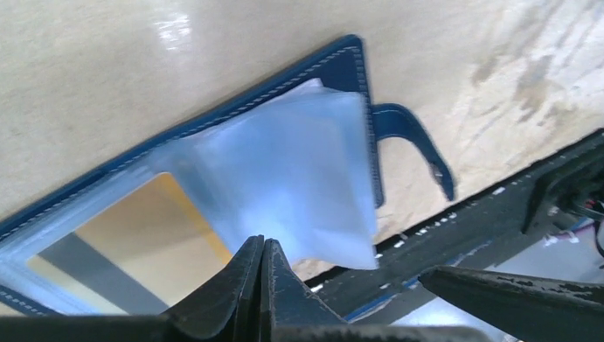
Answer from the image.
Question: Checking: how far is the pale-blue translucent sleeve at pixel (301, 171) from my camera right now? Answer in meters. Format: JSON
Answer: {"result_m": 0.154}

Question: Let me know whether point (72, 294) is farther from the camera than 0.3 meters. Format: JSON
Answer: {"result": false}

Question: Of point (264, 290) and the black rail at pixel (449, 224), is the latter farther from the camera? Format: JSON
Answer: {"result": true}

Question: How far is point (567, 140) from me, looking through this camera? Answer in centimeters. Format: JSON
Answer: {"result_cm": 29.6}

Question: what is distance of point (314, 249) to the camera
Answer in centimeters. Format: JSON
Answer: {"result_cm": 18.6}

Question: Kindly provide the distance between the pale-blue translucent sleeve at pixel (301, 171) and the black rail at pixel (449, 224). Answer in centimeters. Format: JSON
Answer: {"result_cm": 16.3}

